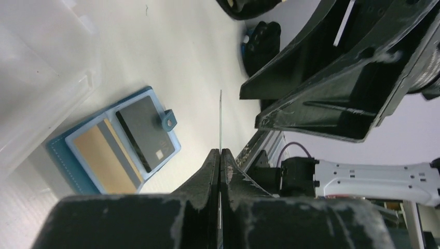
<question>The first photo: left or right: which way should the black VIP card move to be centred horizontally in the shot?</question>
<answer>right</answer>
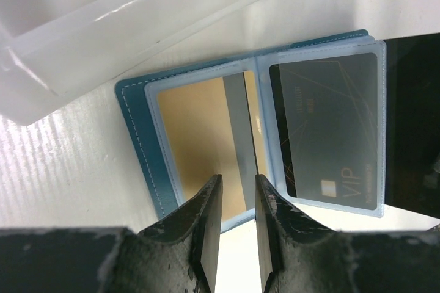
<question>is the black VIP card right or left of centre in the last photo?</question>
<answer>right</answer>
